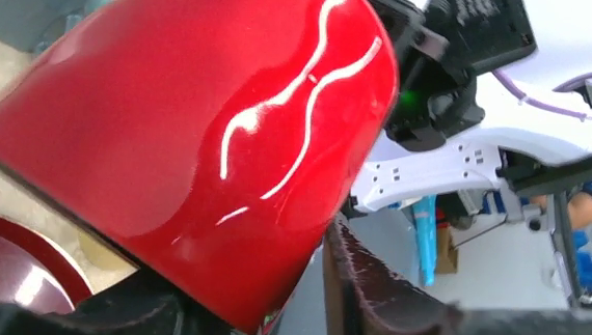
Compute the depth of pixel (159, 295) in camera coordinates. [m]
0.080 m

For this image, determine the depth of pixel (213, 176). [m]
0.090 m

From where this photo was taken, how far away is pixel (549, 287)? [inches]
102.1 in

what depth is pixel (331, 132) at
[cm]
10.6 cm

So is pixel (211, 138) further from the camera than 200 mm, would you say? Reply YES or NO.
NO

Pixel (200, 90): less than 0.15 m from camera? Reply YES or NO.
YES

